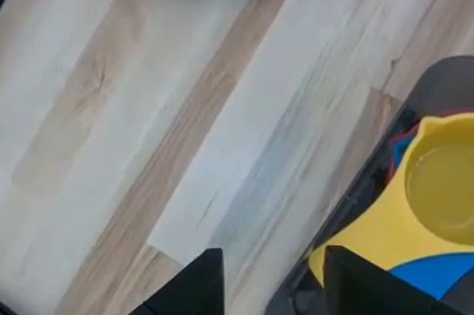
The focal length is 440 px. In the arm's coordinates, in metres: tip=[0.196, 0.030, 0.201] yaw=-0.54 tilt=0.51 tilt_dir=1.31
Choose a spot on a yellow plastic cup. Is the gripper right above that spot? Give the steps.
Yellow plastic cup: pixel (461, 205)
Going straight down, the gripper lands at: (293, 258)
Gap right in the picture ~ 0.111 m
Gap up in the picture ~ 0.035 m
Picture right, in the arm's axes = (cos(yaw), sin(yaw)) = (cos(-0.54), sin(-0.54)) = (0.858, -0.514)
Picture up, in the arm's axes = (-sin(yaw), cos(yaw)) = (0.514, 0.858)
Move = gap right * picture right + gap up * picture up = 0.111 * (0.858, -0.514) + 0.035 * (0.514, 0.858) = (0.113, -0.027) m
Goal = tip + move = (0.196, 0.030) + (0.113, -0.027) = (0.309, 0.003) m
Length of the move = sqrt(0.113**2 + (-0.027)**2) = 0.116 m
Lined up (within 0.02 m)? 0.116 >= 0.02, so no
